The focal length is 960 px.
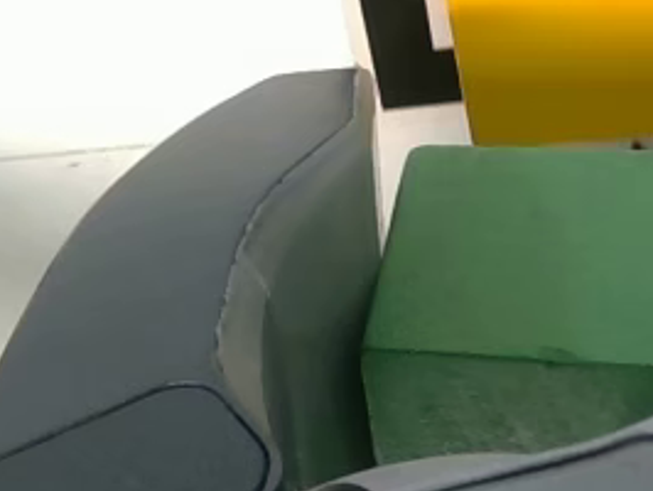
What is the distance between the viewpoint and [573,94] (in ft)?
0.600

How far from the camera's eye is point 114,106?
0.297 m

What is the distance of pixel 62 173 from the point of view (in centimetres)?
31.7

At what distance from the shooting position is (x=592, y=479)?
61 mm

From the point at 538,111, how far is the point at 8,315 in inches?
9.57

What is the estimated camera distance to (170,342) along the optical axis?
3.20 inches

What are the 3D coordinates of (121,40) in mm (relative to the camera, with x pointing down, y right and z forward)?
(-61, -60, 282)

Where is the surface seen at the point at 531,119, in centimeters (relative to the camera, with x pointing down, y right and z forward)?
(-2.5, 4.1, 18.8)

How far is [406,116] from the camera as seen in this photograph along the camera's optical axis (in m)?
0.282

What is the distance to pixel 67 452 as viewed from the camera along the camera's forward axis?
0.244 feet

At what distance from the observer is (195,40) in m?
0.278

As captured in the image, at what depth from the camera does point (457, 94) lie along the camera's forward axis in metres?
0.275

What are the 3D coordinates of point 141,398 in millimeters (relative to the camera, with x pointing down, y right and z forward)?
(12, -14, 77)
